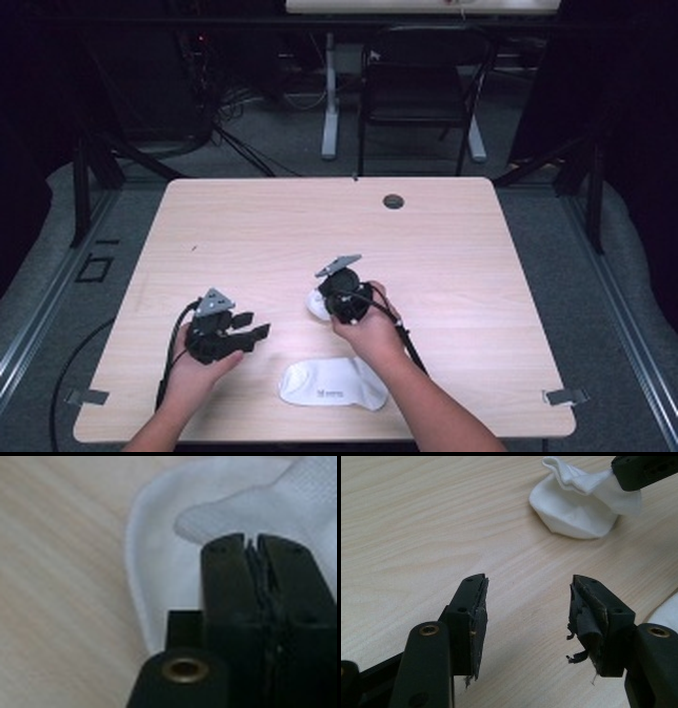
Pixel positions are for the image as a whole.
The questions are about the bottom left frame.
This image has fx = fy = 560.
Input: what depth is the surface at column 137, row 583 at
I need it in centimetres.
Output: 15.6 cm.
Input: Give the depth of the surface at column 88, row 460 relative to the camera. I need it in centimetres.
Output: 17.8 cm.
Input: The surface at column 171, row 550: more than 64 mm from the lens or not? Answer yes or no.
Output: Yes.
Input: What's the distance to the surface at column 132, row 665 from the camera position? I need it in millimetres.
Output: 157 mm.
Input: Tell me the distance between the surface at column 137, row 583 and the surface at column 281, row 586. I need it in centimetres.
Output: 7.9 cm.
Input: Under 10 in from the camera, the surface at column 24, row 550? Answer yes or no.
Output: Yes.
